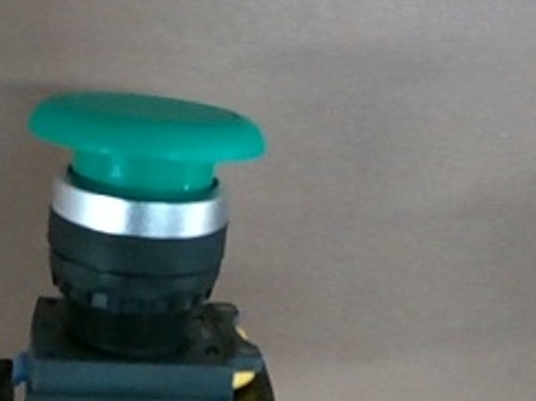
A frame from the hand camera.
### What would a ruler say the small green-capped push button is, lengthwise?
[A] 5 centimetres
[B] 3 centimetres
B

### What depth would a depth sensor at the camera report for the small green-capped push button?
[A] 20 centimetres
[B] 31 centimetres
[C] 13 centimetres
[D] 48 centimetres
C

